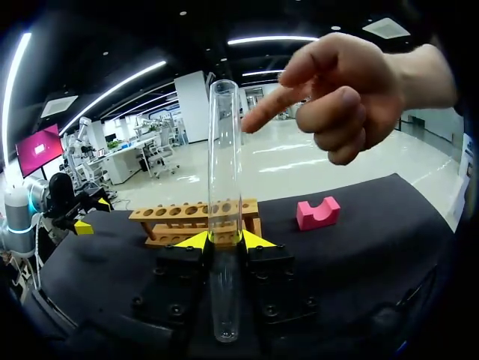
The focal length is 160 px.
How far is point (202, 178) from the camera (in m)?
2.58
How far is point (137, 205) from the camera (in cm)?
209.9
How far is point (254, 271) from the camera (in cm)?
6.7
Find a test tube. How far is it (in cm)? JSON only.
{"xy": [225, 221], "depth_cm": 9.3}
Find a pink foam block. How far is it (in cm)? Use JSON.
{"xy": [311, 217], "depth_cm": 24.5}
